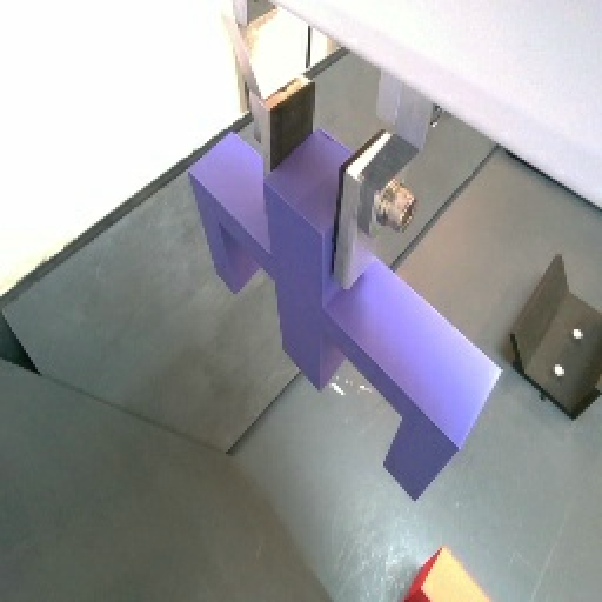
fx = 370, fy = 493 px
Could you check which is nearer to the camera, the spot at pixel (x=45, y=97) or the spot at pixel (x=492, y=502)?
the spot at pixel (x=492, y=502)
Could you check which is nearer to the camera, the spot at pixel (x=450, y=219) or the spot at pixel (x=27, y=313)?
the spot at pixel (x=27, y=313)
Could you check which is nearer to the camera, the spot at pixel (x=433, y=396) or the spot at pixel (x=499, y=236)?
the spot at pixel (x=433, y=396)
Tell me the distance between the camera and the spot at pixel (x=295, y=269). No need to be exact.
about 17 centimetres
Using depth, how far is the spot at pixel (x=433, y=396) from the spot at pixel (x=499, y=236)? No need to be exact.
about 44 centimetres
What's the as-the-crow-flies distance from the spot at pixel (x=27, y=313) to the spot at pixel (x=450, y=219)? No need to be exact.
about 51 centimetres
